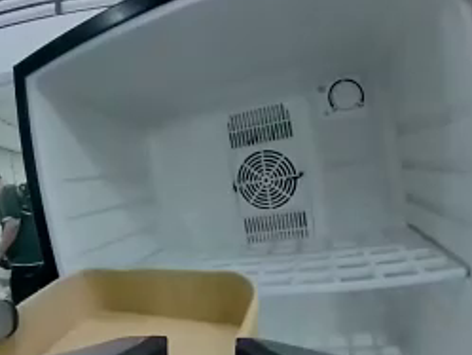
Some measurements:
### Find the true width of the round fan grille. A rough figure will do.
3 in

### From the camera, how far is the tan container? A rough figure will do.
7 in

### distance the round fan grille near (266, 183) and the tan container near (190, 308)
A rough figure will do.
10 in

